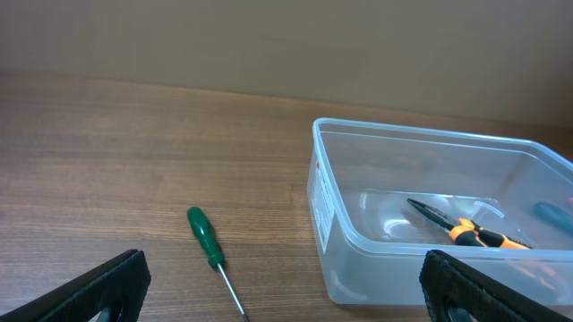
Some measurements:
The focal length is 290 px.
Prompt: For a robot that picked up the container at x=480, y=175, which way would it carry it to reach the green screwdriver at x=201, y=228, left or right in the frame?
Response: Left.

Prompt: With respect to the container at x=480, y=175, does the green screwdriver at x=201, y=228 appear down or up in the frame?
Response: Down.

